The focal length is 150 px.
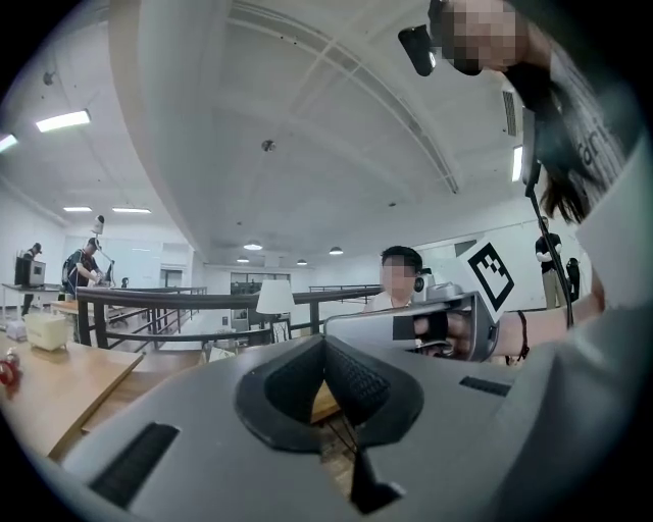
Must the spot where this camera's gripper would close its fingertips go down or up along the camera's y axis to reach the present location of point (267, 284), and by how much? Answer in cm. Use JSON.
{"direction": "down", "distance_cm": 7.4}

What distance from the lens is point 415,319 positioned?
0.116 m

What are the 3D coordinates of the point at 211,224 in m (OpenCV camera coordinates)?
(-3.538, -1.121, 4.163)

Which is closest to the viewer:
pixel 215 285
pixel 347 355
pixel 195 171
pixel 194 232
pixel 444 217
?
pixel 347 355

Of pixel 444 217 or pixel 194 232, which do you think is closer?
pixel 194 232

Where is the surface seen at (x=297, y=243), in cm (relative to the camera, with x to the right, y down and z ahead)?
(-105.6, -67.6, 597.2)

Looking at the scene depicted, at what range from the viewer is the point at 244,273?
253.21 inches

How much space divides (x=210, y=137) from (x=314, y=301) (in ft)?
10.121

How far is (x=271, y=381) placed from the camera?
5.9cm

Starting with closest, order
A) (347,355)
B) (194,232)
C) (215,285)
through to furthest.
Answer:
(347,355) < (194,232) < (215,285)

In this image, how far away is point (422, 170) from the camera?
275.0cm

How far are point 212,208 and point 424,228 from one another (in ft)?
20.542

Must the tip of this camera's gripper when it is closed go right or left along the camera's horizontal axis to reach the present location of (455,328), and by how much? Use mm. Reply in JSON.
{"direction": "right", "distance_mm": 108}

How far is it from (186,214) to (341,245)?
4.959 metres

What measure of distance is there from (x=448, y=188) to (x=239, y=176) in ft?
16.358

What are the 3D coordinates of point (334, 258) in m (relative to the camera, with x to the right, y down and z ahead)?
(0.425, -0.081, 6.638)

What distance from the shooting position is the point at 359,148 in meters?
2.386

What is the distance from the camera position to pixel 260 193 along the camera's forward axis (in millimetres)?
3340

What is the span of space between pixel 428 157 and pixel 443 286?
3.650 metres

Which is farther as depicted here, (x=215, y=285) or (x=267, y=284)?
(x=215, y=285)

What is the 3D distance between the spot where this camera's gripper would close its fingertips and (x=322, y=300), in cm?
103.5

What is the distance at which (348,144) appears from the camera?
7.582ft

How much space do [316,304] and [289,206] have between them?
3425 millimetres

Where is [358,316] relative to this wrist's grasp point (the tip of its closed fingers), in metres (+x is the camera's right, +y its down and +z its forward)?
(0.021, -0.006, 0.014)

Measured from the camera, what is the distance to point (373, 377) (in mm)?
62

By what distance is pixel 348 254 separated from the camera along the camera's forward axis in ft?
20.649

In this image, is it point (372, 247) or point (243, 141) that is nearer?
point (243, 141)
